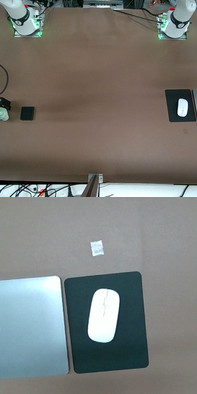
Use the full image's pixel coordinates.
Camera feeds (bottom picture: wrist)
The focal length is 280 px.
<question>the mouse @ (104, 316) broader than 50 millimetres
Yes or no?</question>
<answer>Yes.</answer>
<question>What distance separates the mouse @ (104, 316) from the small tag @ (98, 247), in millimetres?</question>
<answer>142 millimetres.</answer>
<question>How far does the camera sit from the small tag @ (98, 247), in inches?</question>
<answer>22.7 inches.</answer>
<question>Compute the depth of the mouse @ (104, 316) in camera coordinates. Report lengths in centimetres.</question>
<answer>58.7 centimetres.</answer>
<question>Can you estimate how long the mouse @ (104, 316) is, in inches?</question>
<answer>4.4 inches.</answer>
